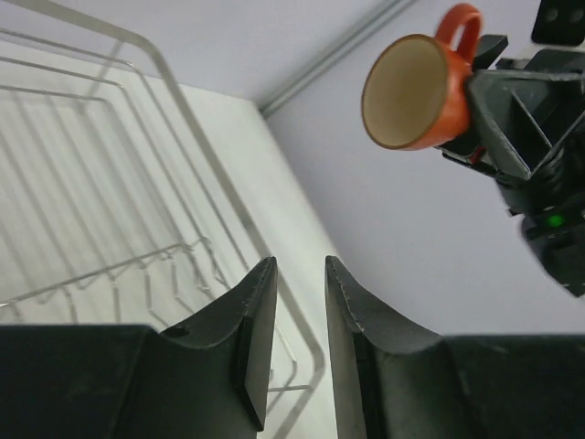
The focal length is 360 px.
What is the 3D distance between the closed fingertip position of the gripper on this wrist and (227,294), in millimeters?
52

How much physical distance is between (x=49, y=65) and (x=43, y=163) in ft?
0.447

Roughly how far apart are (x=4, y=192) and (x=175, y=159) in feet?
0.739

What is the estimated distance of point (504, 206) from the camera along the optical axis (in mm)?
704

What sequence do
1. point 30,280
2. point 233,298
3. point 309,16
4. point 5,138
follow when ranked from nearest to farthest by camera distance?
point 233,298
point 30,280
point 5,138
point 309,16

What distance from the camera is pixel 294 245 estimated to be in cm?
66.5

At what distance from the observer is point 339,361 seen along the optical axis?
9.1 centimetres

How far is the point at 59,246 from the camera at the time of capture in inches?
12.38

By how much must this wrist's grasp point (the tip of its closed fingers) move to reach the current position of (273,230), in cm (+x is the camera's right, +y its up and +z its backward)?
(-4.2, 0.0, -48.0)

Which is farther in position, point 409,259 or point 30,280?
point 409,259

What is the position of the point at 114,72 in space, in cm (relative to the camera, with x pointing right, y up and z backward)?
(-24.9, 20.1, -48.3)

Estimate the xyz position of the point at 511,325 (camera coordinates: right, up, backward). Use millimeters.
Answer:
(444, -218, -732)

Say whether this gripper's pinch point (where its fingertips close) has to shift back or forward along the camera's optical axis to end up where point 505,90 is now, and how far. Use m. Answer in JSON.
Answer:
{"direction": "forward", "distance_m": 0.052}

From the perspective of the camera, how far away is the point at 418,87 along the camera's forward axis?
19.3 cm

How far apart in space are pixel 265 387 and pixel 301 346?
1.475 feet

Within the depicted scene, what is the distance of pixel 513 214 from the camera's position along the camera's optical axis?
1.120ft

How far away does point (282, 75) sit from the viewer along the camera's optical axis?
2.559 ft

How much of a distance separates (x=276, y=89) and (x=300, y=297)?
1.619 ft

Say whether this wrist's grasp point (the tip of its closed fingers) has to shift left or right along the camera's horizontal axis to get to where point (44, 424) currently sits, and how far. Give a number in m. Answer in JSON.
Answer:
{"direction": "left", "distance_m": 0.022}

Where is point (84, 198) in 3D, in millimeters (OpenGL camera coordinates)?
(-215, 22, -358)

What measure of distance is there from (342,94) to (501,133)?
632 mm

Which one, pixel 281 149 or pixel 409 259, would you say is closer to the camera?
pixel 409 259

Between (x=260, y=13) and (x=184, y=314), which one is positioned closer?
(x=184, y=314)

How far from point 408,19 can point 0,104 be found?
2.308 ft

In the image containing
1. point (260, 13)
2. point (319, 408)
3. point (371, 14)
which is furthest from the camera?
point (371, 14)

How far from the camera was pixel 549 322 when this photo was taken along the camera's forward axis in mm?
704

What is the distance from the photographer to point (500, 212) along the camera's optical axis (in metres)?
0.707
